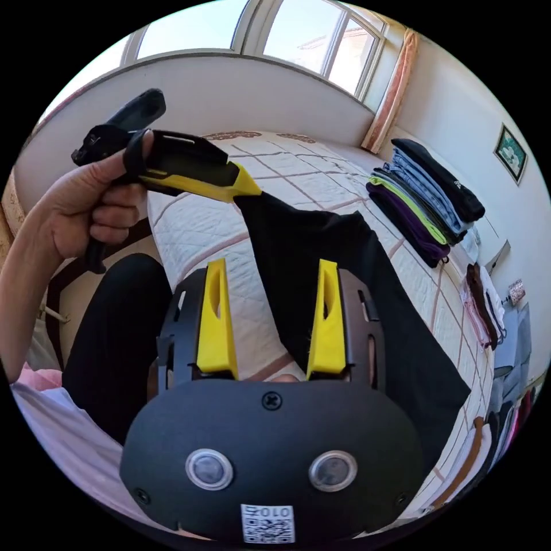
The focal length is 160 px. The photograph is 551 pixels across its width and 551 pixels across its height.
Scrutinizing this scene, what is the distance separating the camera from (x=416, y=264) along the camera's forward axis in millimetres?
325

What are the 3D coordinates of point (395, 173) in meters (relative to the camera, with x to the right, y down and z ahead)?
(0.393, -0.350, 0.366)

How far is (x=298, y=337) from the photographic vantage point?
6.75 inches

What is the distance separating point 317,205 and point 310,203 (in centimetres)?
1.5

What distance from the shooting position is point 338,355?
0.062m

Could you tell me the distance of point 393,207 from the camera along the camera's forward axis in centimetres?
39.4

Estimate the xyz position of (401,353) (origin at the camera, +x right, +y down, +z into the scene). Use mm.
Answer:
(185, 106, 177)

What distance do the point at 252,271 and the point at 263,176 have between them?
0.291 meters

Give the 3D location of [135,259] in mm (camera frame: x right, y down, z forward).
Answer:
(-250, -39, 223)

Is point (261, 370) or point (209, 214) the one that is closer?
point (261, 370)

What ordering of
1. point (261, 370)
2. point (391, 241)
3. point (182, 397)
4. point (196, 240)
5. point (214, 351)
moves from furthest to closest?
point (391, 241)
point (196, 240)
point (261, 370)
point (214, 351)
point (182, 397)

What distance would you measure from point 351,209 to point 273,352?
0.378 m

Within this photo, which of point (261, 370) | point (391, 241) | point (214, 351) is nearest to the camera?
point (214, 351)

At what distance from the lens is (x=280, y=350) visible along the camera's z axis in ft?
0.557

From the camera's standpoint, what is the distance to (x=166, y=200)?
0.272m

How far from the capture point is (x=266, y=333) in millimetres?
176

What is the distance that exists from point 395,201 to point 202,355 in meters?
0.594

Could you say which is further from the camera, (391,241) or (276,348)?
(391,241)

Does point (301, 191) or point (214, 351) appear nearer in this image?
point (214, 351)

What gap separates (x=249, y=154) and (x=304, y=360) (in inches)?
23.14

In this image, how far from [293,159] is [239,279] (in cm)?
51.7

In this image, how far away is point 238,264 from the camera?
213mm

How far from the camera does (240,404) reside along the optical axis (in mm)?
43
